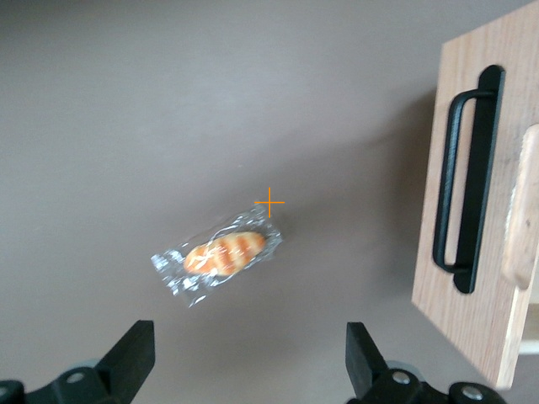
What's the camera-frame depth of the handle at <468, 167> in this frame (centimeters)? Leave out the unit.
31.7

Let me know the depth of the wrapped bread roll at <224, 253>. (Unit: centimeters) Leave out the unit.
50.4

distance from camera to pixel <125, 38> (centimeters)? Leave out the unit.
46.0

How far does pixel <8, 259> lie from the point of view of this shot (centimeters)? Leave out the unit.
51.2

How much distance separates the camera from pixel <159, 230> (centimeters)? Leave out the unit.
51.9

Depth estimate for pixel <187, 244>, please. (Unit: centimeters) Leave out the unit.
52.4

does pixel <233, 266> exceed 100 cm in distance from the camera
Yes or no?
No

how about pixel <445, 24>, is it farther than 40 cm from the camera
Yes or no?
Yes

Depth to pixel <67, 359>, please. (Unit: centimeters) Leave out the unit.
55.0

